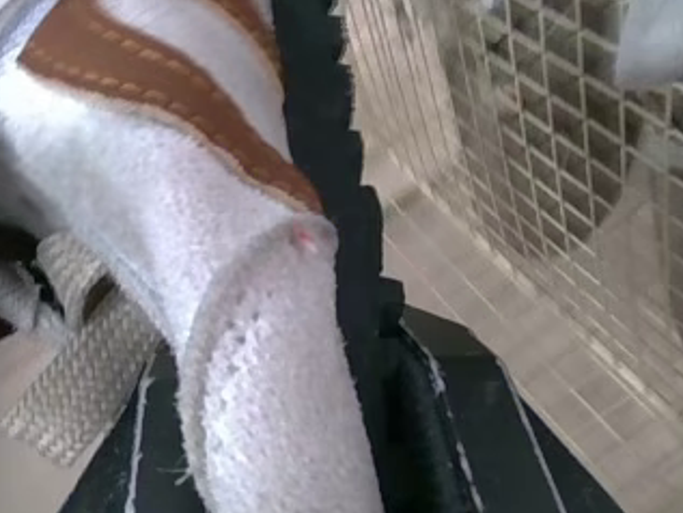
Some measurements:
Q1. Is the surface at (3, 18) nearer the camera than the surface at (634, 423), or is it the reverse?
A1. the surface at (3, 18)

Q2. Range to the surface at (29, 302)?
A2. 85 millimetres

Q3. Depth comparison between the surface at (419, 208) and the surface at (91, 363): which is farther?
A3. the surface at (419, 208)

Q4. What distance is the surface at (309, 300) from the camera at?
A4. 62 millimetres

